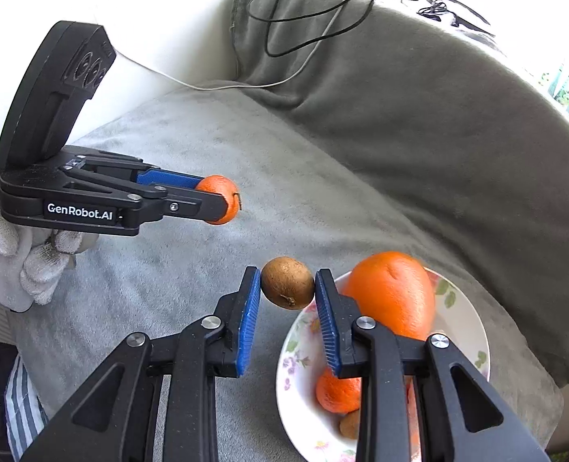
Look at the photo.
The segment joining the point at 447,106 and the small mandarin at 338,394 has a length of 252 mm.
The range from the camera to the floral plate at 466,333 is 161 mm.
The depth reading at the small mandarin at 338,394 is 128 mm.
